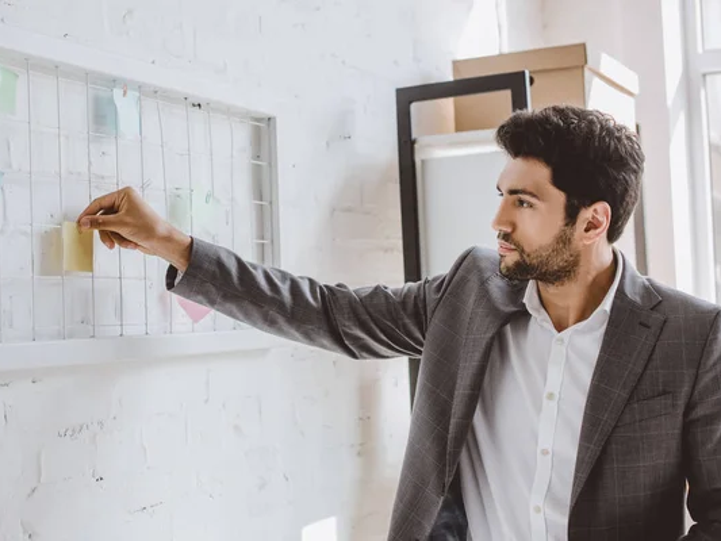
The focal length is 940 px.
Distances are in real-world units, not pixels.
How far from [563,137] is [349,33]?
683 mm

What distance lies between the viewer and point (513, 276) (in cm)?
152

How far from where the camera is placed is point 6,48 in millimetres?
1196

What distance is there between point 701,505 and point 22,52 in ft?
3.87

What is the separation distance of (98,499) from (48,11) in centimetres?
70

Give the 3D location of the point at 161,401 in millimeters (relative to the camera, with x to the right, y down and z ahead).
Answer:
(-316, 208, 1491)

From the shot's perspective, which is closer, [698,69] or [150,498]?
[150,498]

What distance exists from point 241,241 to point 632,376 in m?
0.70

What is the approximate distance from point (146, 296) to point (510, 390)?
23.9 inches

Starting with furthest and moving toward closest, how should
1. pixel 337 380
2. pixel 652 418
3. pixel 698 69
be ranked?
pixel 698 69
pixel 337 380
pixel 652 418

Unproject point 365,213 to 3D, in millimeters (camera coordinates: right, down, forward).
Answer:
(12, -128, 2088)

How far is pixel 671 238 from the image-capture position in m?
2.97

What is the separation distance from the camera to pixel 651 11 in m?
2.98

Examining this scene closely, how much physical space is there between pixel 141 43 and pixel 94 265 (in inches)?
14.6

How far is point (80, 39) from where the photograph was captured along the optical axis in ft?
4.47

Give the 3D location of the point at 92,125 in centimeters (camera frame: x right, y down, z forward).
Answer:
(-39, -21, 137)

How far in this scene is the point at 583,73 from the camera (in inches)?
83.2

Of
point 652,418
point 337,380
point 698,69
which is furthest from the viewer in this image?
point 698,69

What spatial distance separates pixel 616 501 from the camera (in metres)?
1.42

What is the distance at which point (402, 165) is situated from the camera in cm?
212

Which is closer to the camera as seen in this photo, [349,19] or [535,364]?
[535,364]

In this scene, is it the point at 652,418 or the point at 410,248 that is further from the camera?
the point at 410,248

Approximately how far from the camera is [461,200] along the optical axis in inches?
82.5
